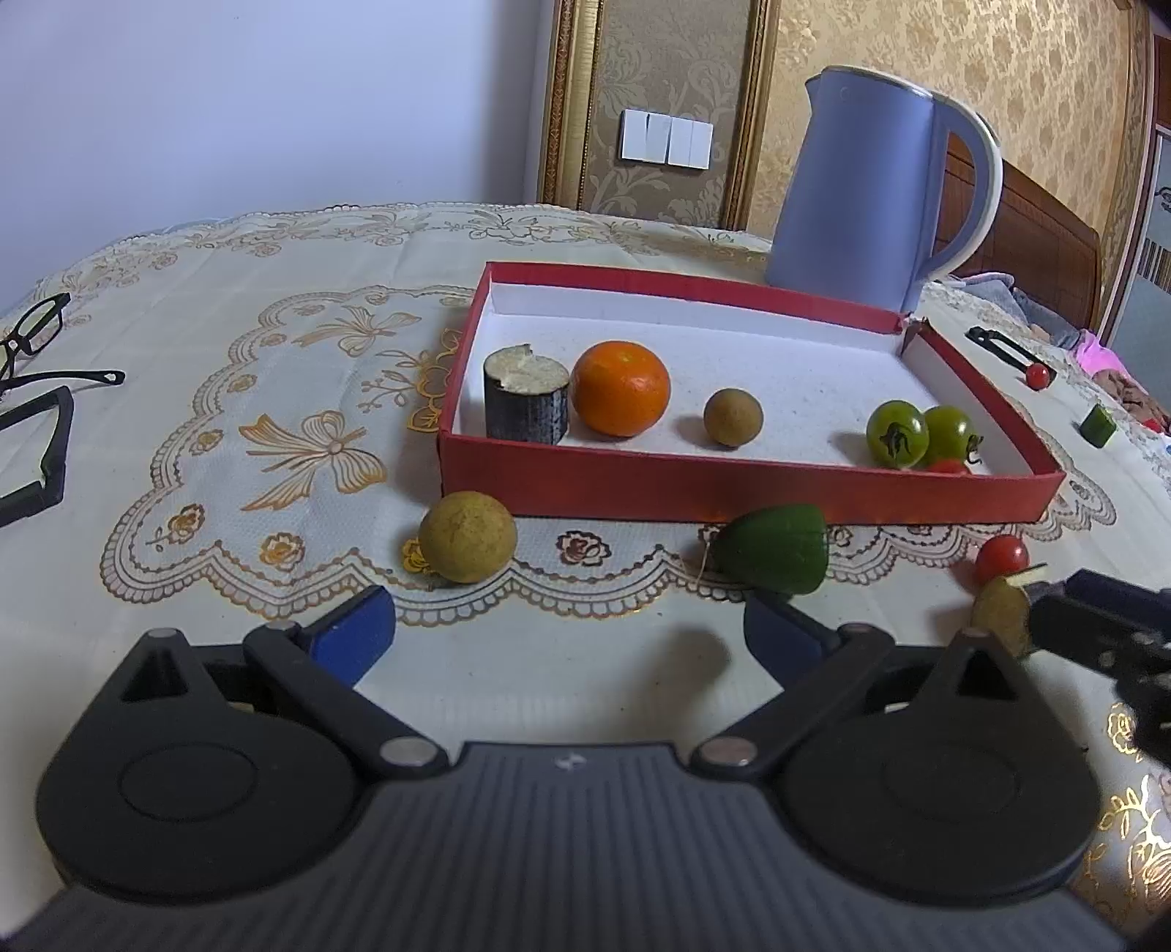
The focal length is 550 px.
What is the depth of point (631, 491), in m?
0.185
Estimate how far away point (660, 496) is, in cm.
18.7
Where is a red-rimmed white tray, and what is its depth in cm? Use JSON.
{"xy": [819, 362], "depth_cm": 32.8}
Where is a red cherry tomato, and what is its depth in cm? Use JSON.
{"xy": [1002, 556], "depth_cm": 17.2}
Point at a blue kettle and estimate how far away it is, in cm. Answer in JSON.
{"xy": [860, 213], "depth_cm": 37.0}
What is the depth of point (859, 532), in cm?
20.4
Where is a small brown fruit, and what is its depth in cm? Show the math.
Location: (733, 418)
Edges: (711, 396), (752, 438)
Size in pixels = sqrt((752 - 711)^2 + (438 - 396)^2) = 59 px
Real size ≈ 2.6 cm
Depth = focal length * real size / size in pixels = 550 * 2.6 / 59 = 24.2 cm
